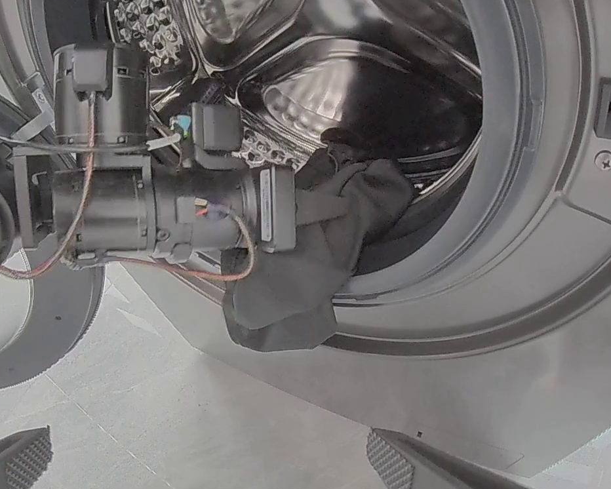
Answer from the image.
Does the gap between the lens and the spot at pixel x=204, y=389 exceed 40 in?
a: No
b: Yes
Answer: a
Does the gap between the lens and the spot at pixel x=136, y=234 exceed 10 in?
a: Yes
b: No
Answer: b
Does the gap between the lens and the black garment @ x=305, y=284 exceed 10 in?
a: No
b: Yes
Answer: a
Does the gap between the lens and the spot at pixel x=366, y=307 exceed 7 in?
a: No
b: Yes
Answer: b
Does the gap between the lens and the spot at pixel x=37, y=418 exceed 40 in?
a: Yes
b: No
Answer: b
